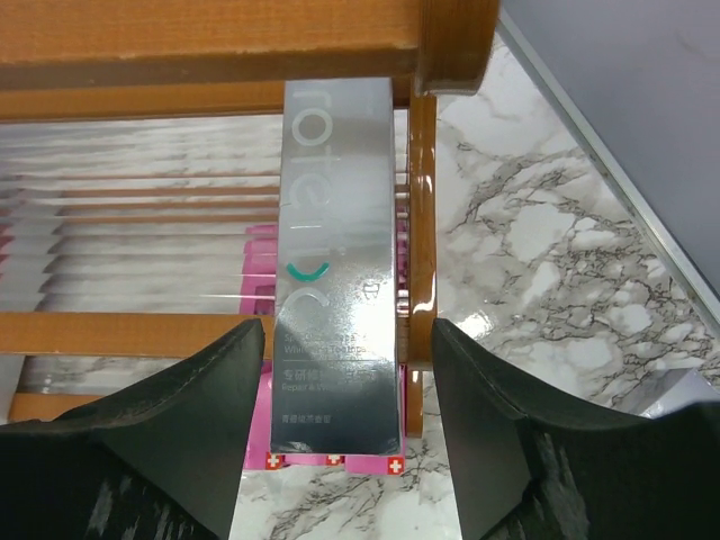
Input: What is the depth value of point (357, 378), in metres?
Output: Approx. 0.147 m.
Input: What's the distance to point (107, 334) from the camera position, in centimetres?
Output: Approx. 19.9 cm.
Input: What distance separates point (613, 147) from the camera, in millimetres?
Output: Approx. 374 mm.
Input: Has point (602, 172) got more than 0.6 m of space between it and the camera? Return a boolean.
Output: False
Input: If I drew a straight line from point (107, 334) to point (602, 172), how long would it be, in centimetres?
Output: Approx. 37.5 cm.
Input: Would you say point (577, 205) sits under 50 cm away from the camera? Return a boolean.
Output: True
